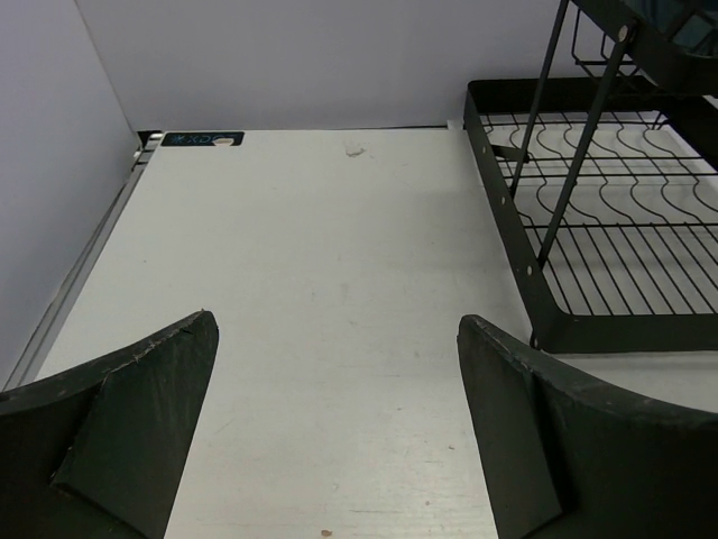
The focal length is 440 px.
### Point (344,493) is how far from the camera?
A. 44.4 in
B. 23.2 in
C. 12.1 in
C

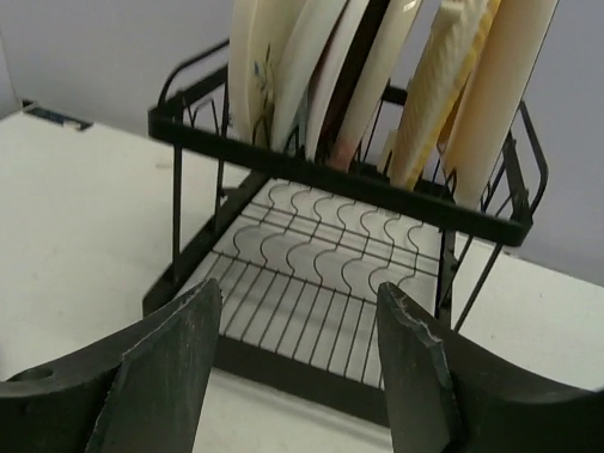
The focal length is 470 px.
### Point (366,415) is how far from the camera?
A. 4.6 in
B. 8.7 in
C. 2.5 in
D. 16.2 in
D

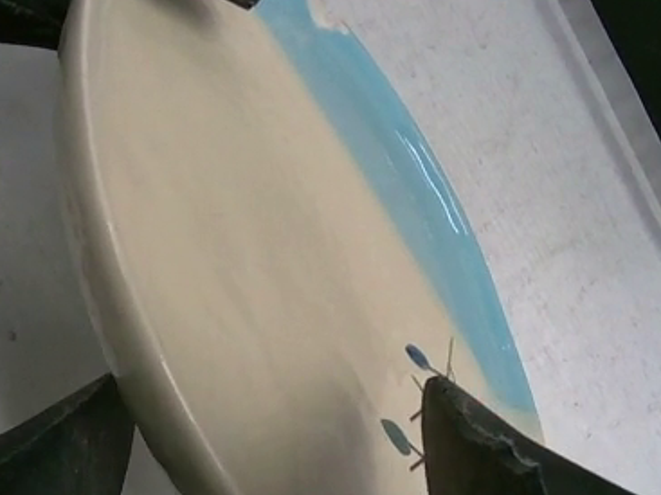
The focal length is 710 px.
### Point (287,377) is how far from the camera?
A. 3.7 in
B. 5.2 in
B

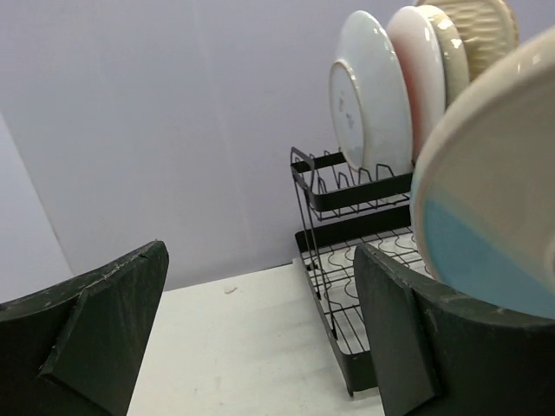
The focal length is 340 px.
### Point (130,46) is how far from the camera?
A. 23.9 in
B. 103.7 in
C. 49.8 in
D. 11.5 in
A

